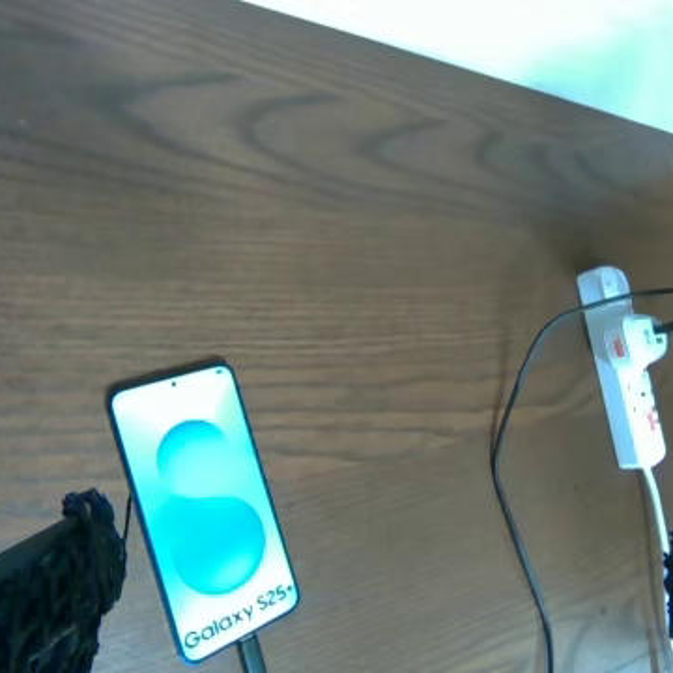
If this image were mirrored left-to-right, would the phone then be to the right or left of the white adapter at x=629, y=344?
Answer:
Right.
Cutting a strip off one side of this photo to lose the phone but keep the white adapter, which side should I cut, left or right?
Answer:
Left.
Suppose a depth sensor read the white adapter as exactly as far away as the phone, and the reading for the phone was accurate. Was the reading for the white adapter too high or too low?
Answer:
Too low.
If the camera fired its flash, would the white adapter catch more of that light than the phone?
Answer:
No.
